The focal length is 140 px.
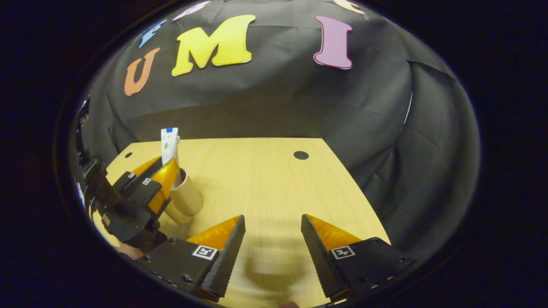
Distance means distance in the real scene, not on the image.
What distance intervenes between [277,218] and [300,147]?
0.334 meters

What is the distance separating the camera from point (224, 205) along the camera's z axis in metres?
0.285

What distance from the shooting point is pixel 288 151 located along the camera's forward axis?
1.623ft

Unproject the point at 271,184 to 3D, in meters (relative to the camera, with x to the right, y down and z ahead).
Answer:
(-0.010, 0.076, 0.355)

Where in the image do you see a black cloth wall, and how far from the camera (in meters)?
[274,98], 0.452 meters

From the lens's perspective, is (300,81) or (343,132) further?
(343,132)

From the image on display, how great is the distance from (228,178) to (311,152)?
30.6cm

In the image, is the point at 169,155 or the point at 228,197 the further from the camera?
the point at 228,197

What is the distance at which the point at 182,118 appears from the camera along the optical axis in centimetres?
46.5

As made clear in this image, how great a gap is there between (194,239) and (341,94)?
59.0 cm

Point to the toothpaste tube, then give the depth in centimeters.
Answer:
(169, 144), 20.1 centimeters

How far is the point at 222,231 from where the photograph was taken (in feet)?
0.334

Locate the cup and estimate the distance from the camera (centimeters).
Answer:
(186,196), 22.6 centimeters

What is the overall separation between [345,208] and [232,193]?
0.933 ft

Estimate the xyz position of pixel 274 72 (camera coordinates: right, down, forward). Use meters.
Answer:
(-0.004, -0.333, 0.381)

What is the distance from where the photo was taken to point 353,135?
1.746 feet

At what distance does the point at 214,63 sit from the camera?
0.343m

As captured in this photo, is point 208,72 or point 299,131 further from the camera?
point 299,131

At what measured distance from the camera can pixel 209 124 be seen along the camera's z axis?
0.504 meters

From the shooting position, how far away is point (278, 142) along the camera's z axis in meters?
0.546
